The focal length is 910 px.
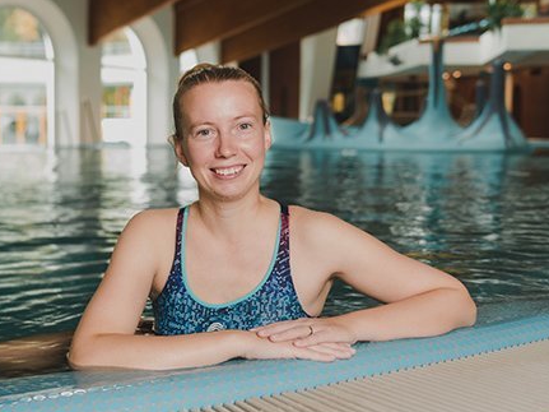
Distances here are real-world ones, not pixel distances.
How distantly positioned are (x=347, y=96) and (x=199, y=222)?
33081 millimetres

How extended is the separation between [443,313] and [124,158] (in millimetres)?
14036

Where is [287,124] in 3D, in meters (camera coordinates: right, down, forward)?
(0.33, -2.12, 23.86)

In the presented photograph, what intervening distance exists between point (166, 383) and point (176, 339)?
8.7 inches

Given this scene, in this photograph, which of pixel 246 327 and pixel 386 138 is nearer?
pixel 246 327

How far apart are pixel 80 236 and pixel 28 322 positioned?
6.91 feet

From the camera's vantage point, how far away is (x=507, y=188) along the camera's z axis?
8.87 metres

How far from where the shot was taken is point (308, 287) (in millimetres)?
2131

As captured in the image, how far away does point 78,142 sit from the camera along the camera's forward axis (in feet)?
77.0

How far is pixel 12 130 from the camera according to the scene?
78.1 feet

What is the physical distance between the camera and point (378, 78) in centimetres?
3407

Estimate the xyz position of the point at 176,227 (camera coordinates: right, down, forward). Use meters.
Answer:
(-0.22, 0.05, 2.08)

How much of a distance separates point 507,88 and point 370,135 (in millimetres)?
11641

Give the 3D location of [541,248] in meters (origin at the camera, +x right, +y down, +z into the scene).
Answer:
(1.39, 0.22, 4.87)

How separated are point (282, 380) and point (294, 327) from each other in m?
0.19

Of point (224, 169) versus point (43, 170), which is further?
point (43, 170)

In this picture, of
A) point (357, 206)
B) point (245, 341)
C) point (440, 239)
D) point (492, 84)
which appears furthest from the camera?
point (492, 84)

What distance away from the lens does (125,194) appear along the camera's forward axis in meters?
8.09

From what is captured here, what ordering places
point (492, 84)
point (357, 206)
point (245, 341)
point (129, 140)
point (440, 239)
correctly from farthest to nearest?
point (129, 140) → point (492, 84) → point (357, 206) → point (440, 239) → point (245, 341)

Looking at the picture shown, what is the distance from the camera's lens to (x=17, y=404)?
4.97 feet

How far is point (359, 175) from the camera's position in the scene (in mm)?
10844

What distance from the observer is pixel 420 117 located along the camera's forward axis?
2055cm

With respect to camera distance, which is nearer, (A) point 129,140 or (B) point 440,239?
(B) point 440,239
